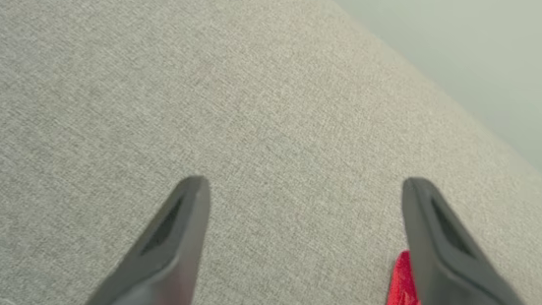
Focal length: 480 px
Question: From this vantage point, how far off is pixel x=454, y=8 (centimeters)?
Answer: approx. 75.9 centimeters

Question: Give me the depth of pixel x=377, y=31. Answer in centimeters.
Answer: approx. 80.9 centimeters

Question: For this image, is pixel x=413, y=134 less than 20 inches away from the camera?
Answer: yes

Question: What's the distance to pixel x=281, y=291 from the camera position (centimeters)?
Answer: approx. 21.7 centimeters

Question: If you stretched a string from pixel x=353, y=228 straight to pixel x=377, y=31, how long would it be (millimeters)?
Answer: approx. 619 millimeters

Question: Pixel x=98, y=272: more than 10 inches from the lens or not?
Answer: no

